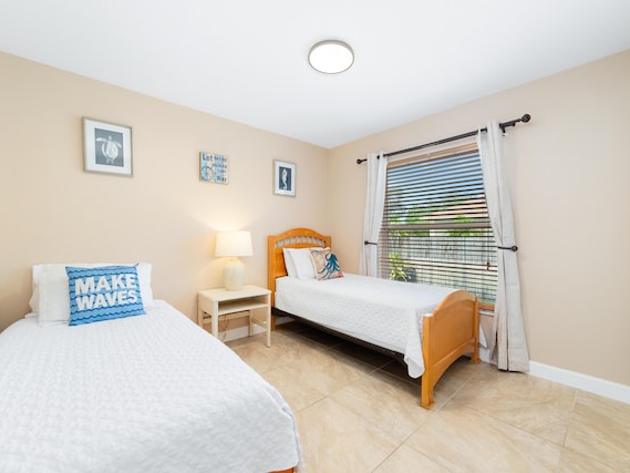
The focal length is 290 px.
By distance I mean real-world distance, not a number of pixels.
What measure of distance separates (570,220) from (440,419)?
175cm

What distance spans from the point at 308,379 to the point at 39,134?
8.97 ft

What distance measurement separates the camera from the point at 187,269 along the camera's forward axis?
2857 mm

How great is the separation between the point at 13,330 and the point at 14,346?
357mm

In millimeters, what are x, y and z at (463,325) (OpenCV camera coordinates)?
(1214, 723, 2327)

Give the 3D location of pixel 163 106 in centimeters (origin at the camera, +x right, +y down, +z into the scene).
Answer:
(-141, -121, 272)

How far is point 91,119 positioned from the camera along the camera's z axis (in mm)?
2346

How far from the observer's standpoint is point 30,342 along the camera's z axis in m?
1.49

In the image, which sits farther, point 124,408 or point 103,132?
point 103,132

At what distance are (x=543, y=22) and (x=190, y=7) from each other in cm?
206

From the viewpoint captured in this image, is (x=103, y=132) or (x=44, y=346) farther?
(x=103, y=132)

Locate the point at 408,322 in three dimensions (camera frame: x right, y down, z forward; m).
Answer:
(0.65, 0.61, 2.01)

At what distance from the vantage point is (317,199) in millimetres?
4012

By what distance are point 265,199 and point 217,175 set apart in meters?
0.62

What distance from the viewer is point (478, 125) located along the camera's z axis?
8.55 feet

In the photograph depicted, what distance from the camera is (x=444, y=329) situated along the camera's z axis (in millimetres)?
2076

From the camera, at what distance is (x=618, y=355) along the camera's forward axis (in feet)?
6.41

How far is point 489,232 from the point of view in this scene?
103 inches

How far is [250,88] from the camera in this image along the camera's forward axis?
8.15 ft

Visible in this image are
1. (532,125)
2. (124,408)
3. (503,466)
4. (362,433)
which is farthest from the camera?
(532,125)

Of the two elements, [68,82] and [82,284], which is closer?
[82,284]

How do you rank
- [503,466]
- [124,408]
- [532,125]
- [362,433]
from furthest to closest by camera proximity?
[532,125]
[362,433]
[503,466]
[124,408]

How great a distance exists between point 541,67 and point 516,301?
5.98 feet
